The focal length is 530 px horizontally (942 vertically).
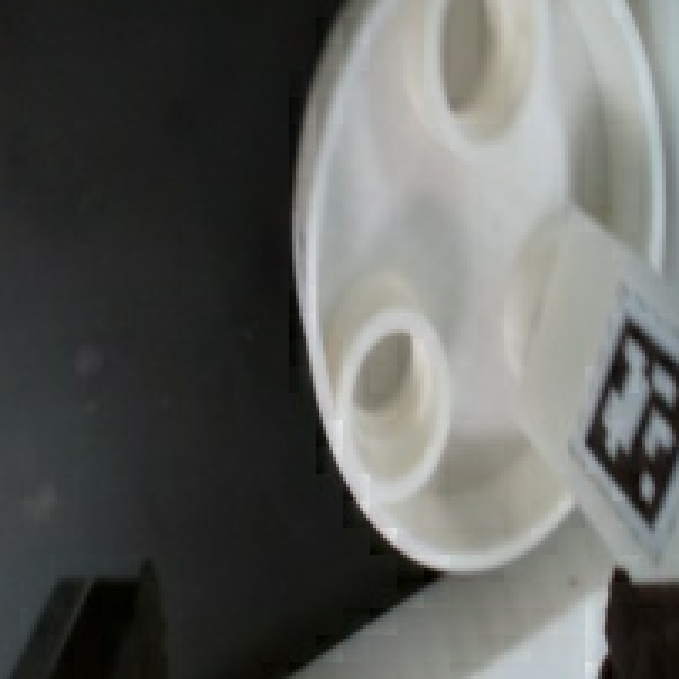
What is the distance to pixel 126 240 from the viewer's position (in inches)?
5.99

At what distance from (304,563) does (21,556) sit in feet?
0.286

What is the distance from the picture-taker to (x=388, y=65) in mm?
145

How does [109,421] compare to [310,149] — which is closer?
[310,149]

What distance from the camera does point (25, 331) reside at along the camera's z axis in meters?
0.152

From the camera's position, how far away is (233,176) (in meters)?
0.154

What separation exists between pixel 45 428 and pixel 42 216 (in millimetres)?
36

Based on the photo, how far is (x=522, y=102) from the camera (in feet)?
0.453

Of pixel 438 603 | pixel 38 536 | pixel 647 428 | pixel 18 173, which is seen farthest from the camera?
pixel 438 603

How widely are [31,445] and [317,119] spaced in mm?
101

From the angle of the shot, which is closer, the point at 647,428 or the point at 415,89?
the point at 647,428

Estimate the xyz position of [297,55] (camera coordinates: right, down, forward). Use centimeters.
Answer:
(-1.2, -4.5, 15.1)

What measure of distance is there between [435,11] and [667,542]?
0.085m

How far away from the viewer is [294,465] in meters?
0.175

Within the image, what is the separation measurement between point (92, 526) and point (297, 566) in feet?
0.213

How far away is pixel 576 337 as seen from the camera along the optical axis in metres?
0.137

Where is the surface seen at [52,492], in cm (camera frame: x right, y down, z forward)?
(-8.7, 2.6, 16.3)

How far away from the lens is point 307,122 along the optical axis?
150 mm

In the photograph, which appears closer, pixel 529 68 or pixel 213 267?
pixel 529 68

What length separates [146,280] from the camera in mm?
155

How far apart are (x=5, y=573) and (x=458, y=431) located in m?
0.144

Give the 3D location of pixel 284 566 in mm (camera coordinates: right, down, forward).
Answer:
(-19, 43, 181)

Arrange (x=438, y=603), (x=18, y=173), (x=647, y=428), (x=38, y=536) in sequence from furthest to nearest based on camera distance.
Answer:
(x=438, y=603)
(x=38, y=536)
(x=18, y=173)
(x=647, y=428)
